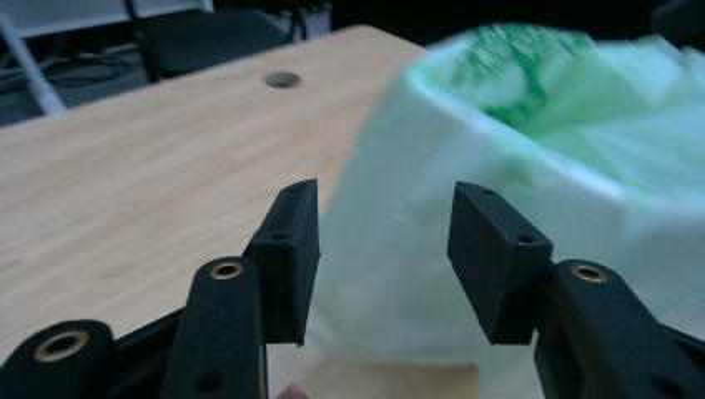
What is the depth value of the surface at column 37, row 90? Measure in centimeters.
~144.3 cm
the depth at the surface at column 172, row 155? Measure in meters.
~0.353 m
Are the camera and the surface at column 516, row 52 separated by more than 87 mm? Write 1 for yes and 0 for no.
1
